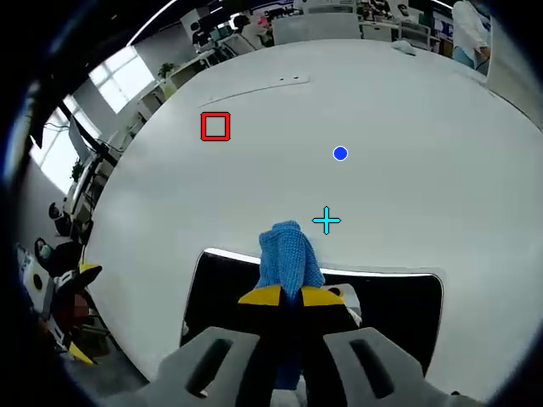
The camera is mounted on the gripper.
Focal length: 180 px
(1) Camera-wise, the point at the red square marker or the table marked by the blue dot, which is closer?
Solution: the table marked by the blue dot
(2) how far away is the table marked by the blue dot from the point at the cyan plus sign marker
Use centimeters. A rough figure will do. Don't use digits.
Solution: nine centimetres
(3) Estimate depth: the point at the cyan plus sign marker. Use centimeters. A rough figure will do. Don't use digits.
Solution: sixteen centimetres
